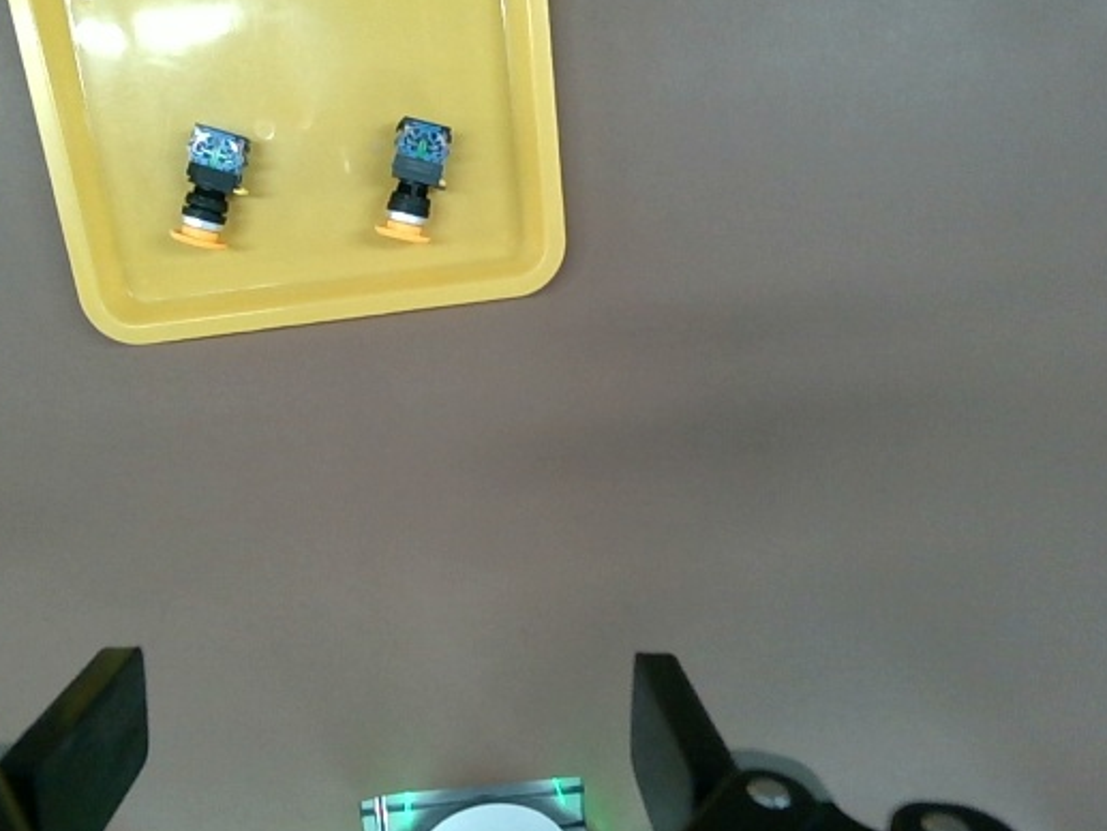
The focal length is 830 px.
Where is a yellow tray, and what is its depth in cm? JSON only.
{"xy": [307, 22], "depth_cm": 55.0}
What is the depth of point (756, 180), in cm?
59.8
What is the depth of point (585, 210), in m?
0.596
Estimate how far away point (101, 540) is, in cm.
63.5
